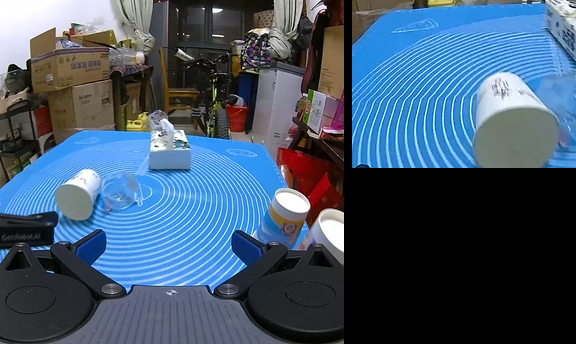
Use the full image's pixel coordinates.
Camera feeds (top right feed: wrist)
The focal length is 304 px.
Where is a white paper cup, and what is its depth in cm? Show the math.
Location: (513, 125)
Endpoints: (474, 124), (559, 126)
Apparent size = sqrt((559 - 474)^2 + (126 - 124)^2) = 85 px
Physical size: about 6.6 cm
Distance = focal length * physical size / apparent size = 304 * 6.6 / 85 = 23.6 cm
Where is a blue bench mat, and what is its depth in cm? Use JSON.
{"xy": [402, 90], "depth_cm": 36.9}
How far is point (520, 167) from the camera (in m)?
0.239
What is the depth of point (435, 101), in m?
0.345
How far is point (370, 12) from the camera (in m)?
1.001
